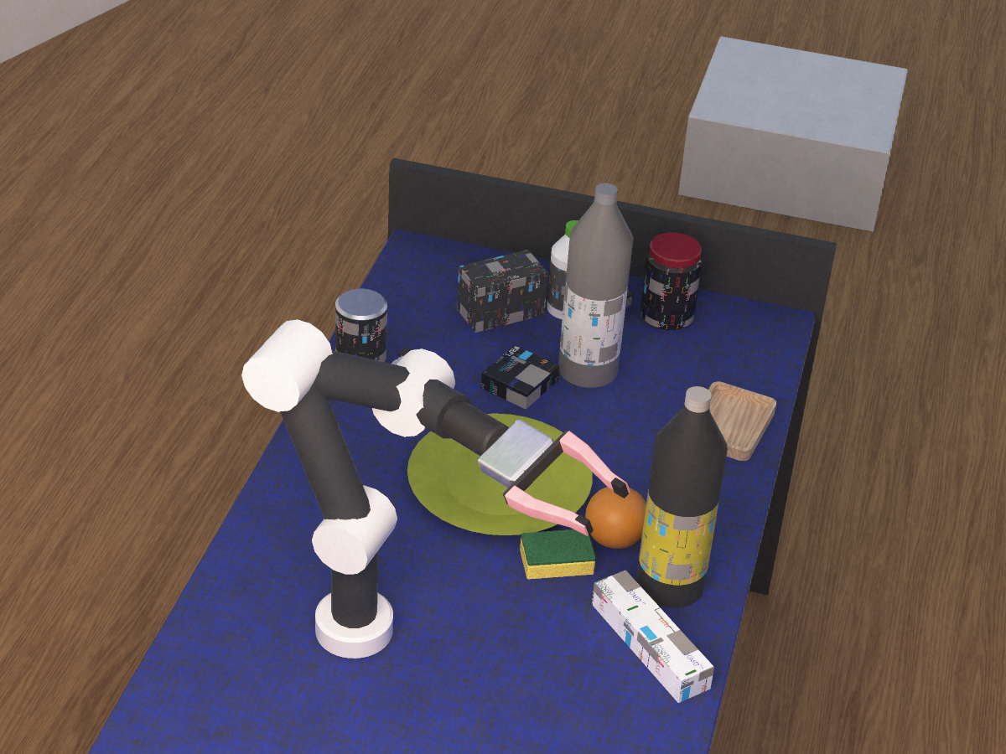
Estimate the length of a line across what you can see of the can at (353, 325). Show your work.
Physical size ≈ 7.2 cm
Endpoints: (335, 325), (386, 325)
Apparent size = 386 − 335 = 51 px
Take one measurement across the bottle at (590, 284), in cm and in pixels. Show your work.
Physical size ≈ 8.5 cm
Endpoints: (566, 282), (627, 288)
Apparent size = √((627 − 566)² + (288 − 282)²) = 61 px
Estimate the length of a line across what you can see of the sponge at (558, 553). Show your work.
Physical size ≈ 9.3 cm
Endpoints: (521, 556), (593, 551)
Apparent size = √((593 − 521)² + (556 − 551)²) = 72 px
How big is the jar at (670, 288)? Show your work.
Physical size ≈ 14.6 cm
Endpoints: (665, 329), (677, 233)
Apparent size = √((677 − 665)² + (329 − 233)²) = 97 px
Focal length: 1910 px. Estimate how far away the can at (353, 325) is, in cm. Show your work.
Distance = focal length × physical size / apparent size = 1910 × 7.2 / 51 = 269.6 cm
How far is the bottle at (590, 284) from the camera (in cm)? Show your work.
Distance = focal length × physical size / apparent size = 1910 × 8.5 / 61 = 266.1 cm
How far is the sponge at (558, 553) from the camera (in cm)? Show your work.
Distance = focal length × physical size / apparent size = 1910 × 9.3 / 72 = 246.7 cm
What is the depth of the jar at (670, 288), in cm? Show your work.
Distance = focal length × physical size / apparent size = 1910 × 14.6 / 97 = 287.5 cm
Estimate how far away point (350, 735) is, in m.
2.215
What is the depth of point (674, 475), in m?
2.280
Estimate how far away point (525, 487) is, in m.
2.111
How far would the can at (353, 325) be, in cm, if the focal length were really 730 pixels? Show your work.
Distance = focal length × physical size / apparent size = 730 × 7.2 / 51 = 103.1 cm
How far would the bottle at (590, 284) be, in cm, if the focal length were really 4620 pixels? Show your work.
Distance = focal length × physical size / apparent size = 4620 × 8.5 / 61 = 643.8 cm
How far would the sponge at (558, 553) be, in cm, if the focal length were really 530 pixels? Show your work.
Distance = focal length × physical size / apparent size = 530 × 9.3 / 72 = 68.5 cm
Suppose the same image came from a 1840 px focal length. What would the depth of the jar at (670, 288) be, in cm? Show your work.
Distance = focal length × physical size / apparent size = 1840 × 14.6 / 97 = 276.9 cm
